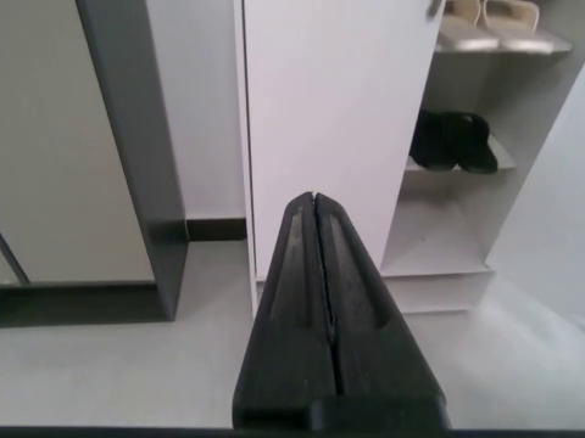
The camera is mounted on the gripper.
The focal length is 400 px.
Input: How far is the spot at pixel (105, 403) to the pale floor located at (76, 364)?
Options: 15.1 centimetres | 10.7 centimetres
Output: 10.7 centimetres
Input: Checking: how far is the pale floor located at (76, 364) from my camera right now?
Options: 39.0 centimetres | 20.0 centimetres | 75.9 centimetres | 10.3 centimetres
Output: 75.9 centimetres
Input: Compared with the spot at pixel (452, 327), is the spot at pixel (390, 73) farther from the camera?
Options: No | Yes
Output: No
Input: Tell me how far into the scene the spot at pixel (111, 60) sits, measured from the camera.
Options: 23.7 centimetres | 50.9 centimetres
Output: 50.9 centimetres
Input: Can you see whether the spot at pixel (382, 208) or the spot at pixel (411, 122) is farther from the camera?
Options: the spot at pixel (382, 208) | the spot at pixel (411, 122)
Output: the spot at pixel (382, 208)
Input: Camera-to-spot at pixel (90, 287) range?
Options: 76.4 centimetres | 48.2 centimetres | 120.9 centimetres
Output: 76.4 centimetres
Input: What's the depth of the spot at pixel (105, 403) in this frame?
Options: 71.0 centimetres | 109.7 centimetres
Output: 71.0 centimetres
